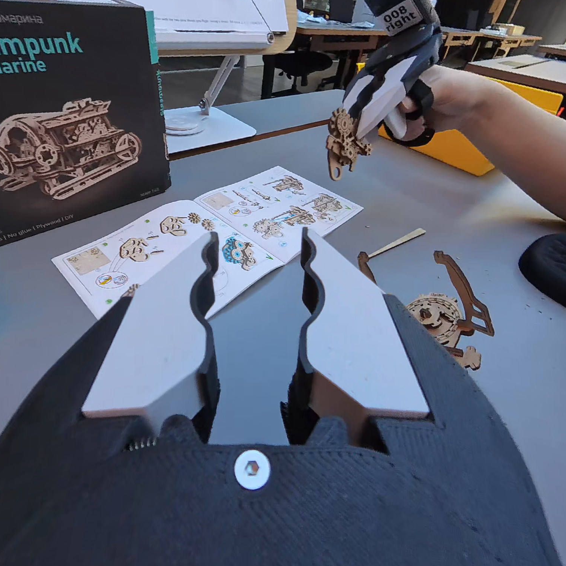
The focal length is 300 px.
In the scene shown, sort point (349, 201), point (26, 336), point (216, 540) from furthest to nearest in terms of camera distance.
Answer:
1. point (349, 201)
2. point (26, 336)
3. point (216, 540)

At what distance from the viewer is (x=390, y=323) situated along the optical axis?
8.7cm

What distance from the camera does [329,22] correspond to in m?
2.322

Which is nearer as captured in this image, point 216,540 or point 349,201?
point 216,540

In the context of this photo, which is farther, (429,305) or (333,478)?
(429,305)

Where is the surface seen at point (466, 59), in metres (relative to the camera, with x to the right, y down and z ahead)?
(2.823, -3.486, 4.634)

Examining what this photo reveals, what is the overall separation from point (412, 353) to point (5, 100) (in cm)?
29.6

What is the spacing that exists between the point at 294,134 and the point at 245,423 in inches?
19.27

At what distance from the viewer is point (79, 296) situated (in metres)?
0.227

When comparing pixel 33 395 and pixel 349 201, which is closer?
pixel 33 395

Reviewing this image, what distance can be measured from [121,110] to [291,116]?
42.0cm

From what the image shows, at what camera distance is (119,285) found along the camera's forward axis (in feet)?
0.786

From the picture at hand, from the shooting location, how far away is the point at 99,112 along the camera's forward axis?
0.239 meters

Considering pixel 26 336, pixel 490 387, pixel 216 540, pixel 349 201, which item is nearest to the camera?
pixel 216 540

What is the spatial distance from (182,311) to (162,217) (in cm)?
24.2

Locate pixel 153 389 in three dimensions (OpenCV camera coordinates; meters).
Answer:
(-0.029, 0.023, 0.067)

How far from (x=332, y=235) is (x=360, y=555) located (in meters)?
0.302

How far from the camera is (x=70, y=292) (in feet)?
0.747

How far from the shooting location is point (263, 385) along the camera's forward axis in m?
0.204

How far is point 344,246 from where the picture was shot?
1.049 feet

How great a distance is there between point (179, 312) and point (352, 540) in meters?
0.063

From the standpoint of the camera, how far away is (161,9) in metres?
0.302

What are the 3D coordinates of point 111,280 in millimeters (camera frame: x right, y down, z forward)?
(-143, -3, 241)
